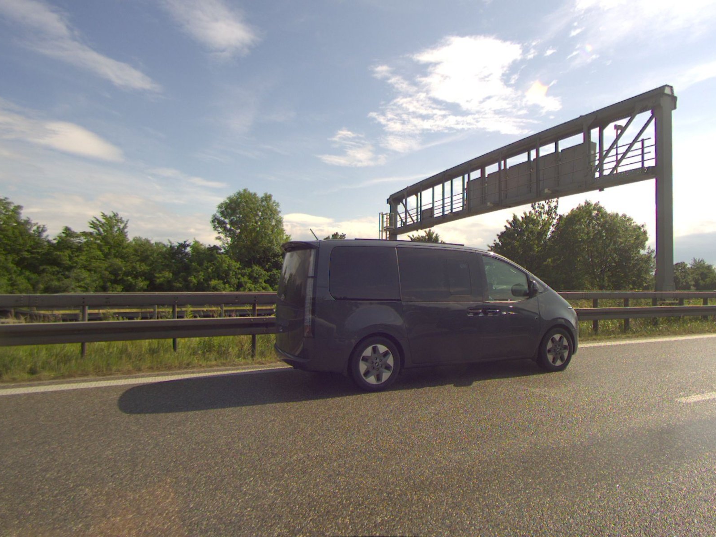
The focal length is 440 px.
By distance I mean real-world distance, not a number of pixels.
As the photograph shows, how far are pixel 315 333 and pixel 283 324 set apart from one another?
39 centimetres

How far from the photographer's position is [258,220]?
33545 millimetres

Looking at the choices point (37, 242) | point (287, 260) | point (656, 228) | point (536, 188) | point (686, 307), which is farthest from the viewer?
point (37, 242)

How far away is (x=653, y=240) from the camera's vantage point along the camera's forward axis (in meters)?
14.8

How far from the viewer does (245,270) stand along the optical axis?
3257 cm

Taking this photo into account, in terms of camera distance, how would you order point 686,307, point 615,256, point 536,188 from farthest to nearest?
1. point 615,256
2. point 536,188
3. point 686,307

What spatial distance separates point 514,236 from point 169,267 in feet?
104

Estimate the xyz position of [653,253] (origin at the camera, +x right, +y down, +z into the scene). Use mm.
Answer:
(10251, -505, 14824)

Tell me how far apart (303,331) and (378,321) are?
1009mm

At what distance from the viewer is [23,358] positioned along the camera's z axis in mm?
7217

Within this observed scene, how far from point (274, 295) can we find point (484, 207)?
20084 millimetres

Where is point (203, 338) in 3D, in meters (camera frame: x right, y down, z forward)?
(-2.94, 1.28, 8.57)

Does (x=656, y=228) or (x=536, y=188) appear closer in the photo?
(x=656, y=228)

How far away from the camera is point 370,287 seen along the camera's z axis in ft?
19.3

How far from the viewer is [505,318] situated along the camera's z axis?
21.6 ft

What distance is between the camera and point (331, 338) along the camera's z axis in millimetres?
5506

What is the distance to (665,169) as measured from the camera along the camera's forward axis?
14.9 m

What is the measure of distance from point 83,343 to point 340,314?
4651 mm

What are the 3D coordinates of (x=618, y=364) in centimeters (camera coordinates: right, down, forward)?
(443, 158, 727)

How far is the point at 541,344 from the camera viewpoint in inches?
273

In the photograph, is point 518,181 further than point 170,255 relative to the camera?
No

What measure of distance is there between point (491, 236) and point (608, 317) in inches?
1208
